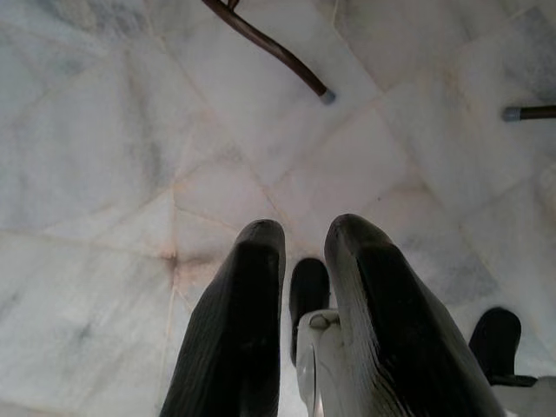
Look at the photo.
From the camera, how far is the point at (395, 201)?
66.8 cm.

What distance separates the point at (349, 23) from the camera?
71.1 cm.

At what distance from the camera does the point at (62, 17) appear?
75.4 cm.

